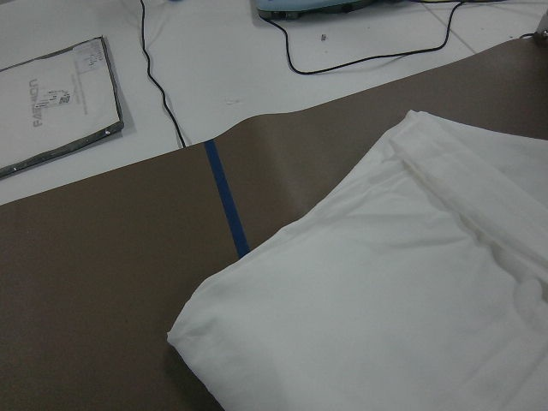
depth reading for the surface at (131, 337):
0.293 m
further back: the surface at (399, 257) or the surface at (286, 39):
The surface at (286, 39)
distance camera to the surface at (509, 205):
0.316 m
